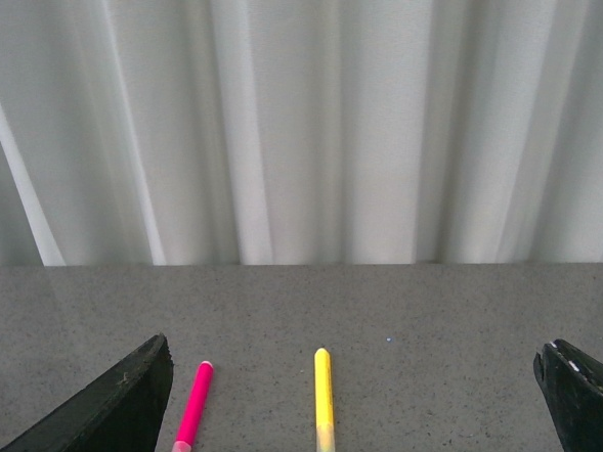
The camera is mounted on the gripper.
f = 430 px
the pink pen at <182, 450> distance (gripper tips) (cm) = 31.7
